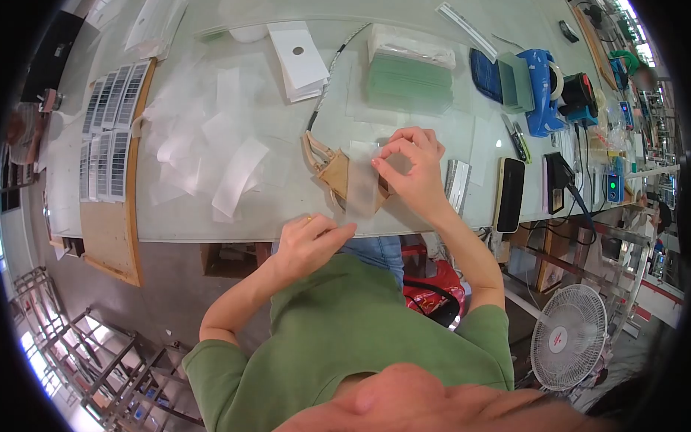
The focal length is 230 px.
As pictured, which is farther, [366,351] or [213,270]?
[213,270]

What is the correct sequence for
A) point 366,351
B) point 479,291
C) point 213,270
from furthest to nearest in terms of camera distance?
point 213,270 → point 479,291 → point 366,351

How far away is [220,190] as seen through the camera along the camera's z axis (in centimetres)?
33.1

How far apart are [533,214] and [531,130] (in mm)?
208

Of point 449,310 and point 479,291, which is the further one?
point 449,310

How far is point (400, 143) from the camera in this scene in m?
0.293

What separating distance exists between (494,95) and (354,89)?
30.6 centimetres

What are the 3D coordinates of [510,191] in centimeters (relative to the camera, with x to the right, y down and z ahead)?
(35.0, -5.0, 38.9)

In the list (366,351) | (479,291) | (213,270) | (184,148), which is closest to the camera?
(366,351)

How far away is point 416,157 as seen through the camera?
28.2 centimetres

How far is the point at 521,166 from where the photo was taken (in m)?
0.381

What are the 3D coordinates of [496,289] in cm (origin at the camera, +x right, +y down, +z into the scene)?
(25.8, 12.7, 31.4)

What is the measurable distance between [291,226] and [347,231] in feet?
0.253

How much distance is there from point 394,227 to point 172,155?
0.392m

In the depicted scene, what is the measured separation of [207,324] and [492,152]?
62.5cm

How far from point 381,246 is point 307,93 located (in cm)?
36.3

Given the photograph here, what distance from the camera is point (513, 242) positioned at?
3.670ft

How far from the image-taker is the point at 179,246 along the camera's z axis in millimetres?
1029

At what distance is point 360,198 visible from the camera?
33.5 cm

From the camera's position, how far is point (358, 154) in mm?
321

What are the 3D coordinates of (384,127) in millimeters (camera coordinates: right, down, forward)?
(65, -147, 359)

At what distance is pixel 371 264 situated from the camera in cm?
50.3

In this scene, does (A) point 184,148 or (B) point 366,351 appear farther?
(A) point 184,148
